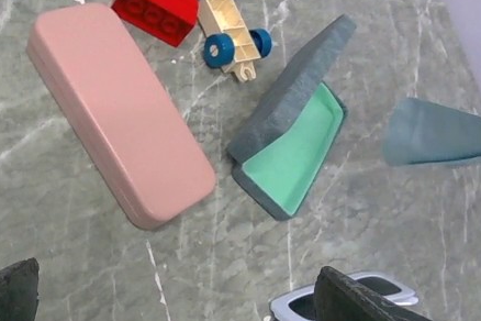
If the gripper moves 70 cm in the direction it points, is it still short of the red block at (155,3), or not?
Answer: no
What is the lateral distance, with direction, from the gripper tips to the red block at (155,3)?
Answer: Just about 2.7 cm to the left.
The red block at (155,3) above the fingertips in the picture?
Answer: Yes.
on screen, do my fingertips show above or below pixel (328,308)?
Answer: In the camera image, the fingertips are above pixel (328,308).
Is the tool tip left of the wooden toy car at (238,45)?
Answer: yes
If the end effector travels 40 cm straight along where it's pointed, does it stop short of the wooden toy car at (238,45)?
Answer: no
